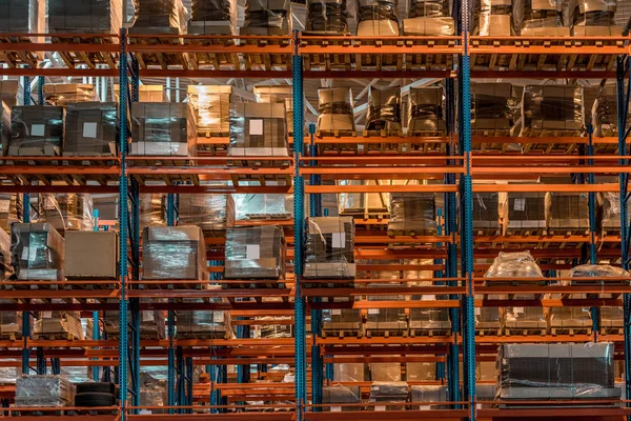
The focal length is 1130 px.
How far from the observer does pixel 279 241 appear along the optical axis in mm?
15820

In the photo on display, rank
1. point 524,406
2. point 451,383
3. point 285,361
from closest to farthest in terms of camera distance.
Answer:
point 524,406, point 451,383, point 285,361

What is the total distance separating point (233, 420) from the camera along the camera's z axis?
49.6 ft

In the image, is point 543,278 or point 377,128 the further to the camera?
point 377,128

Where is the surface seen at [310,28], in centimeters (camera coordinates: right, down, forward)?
(-7, -272, 1703)

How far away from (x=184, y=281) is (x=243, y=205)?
17.1 feet

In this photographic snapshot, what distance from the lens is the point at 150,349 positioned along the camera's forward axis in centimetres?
2016

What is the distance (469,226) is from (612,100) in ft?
19.3

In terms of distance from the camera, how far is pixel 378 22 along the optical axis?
17016mm

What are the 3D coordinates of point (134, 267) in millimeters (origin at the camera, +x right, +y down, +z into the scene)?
(-2640, 834, 16500)

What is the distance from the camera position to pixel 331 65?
1728 cm

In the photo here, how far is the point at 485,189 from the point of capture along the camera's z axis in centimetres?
1641

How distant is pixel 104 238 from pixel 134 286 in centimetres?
89

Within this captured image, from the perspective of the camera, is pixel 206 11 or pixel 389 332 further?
pixel 389 332

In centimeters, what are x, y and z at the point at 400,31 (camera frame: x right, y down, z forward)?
(134, -283, 1789)

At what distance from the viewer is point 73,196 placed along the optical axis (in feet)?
69.5

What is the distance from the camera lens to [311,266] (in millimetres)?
15664

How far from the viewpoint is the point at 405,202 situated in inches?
771

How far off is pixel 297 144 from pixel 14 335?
21.4 feet

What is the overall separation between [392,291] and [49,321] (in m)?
6.43

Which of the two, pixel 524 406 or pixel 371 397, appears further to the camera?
pixel 371 397

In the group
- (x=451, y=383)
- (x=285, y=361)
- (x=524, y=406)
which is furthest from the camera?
(x=285, y=361)

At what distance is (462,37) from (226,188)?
163 inches
